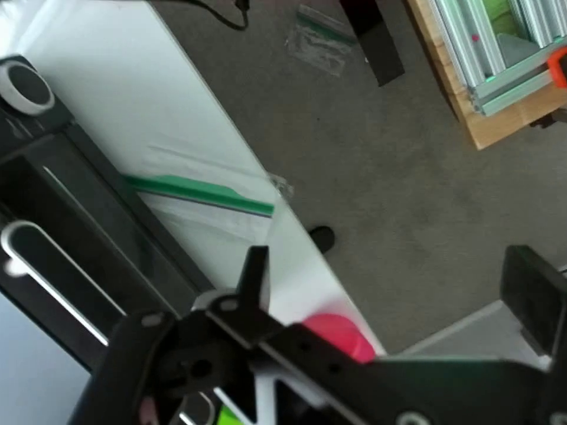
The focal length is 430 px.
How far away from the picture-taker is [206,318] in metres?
0.119

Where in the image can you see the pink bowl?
(338, 336)

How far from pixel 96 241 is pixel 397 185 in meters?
1.046

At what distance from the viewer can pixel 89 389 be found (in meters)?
0.089

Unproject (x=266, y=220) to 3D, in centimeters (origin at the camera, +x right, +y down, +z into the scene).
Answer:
(-1.9, 0.9, 49.8)

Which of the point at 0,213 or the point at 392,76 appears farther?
the point at 392,76

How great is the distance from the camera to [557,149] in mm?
1247

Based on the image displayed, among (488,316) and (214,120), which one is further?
(488,316)

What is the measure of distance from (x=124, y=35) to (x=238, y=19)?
2.546 ft

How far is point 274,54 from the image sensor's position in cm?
115.9

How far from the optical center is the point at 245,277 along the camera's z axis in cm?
13.4

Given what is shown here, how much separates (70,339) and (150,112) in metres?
0.235

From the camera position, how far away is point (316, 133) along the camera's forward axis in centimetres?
123.7

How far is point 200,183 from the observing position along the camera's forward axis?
48.2 cm

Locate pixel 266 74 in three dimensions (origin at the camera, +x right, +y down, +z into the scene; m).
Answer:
(-0.046, -0.375, 1.178)

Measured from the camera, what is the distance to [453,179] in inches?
50.49

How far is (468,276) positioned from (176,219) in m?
1.190

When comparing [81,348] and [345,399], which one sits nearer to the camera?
[345,399]
